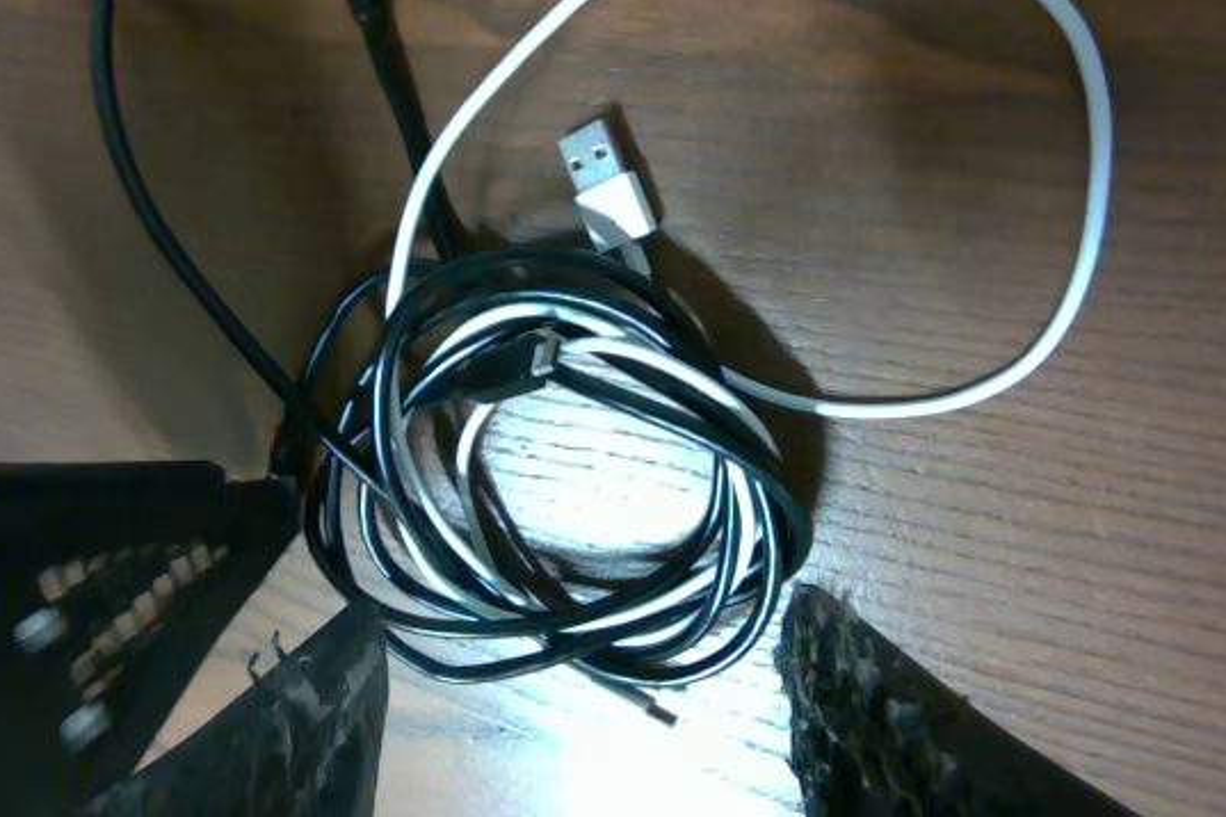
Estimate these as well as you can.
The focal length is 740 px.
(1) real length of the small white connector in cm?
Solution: In real life, the small white connector is about 2.6 centimetres long.
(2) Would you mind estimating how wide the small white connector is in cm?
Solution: A gripper closing on the small white connector needs an opening of about 1.3 centimetres.
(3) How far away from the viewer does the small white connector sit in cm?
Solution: The small white connector appears at a camera distance of 15.7 centimetres.
